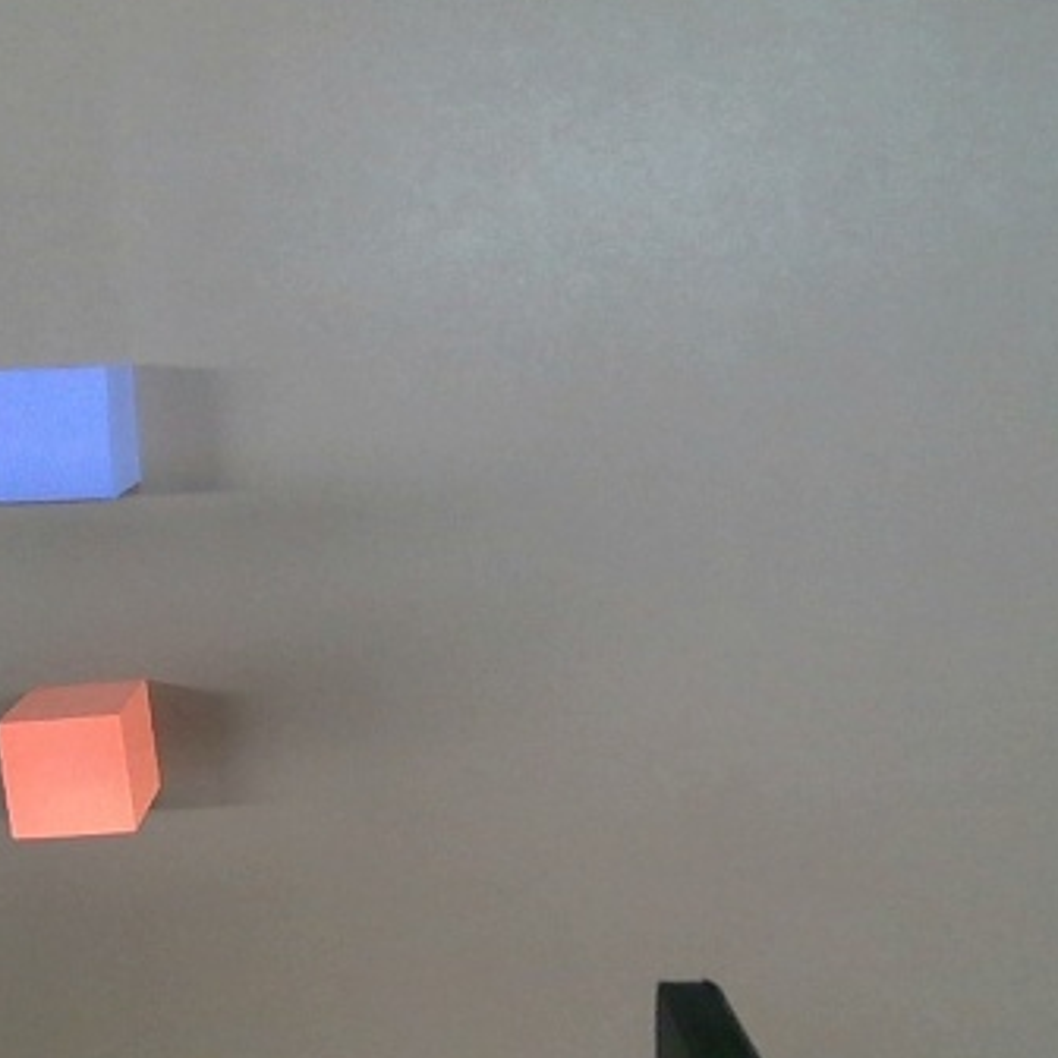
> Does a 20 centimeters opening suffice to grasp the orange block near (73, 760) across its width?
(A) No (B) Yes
(B)
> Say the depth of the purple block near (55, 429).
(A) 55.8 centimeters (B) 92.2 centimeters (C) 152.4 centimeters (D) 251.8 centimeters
(A)
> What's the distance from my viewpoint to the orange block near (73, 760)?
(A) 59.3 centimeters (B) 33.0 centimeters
(A)
